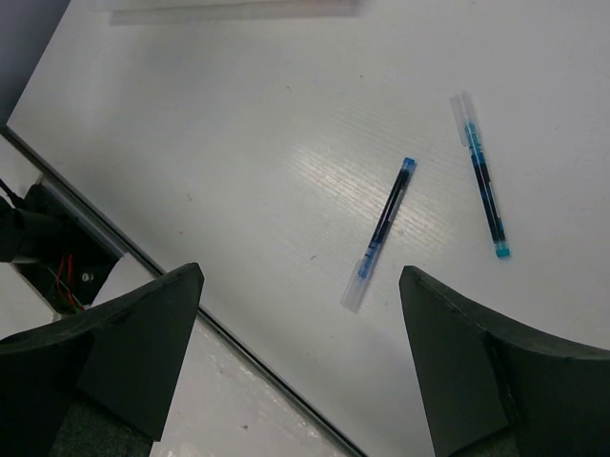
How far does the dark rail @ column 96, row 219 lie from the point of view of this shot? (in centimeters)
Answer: 46.6 centimeters.
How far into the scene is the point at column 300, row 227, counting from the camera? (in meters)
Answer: 0.357 meters.
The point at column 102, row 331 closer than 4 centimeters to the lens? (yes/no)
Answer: No.
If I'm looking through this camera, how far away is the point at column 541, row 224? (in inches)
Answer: 11.1 inches.
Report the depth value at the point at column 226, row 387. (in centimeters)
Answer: 35.7 centimeters.
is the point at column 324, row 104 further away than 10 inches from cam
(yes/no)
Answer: Yes.
